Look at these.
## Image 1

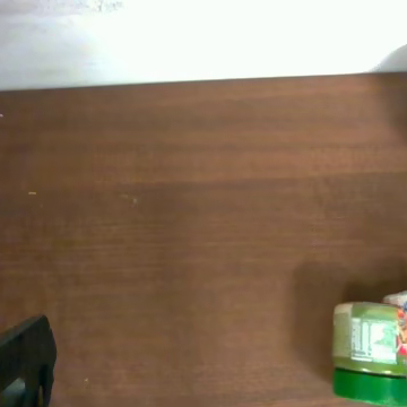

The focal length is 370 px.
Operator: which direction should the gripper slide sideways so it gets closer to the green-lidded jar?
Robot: right
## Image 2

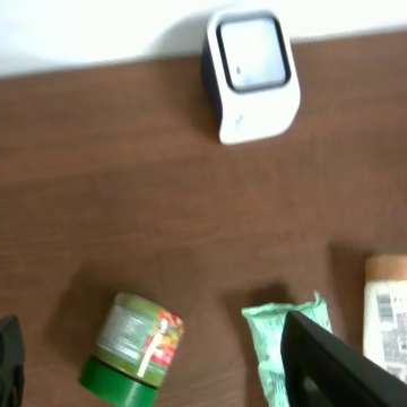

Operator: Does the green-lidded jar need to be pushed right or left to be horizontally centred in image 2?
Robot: right
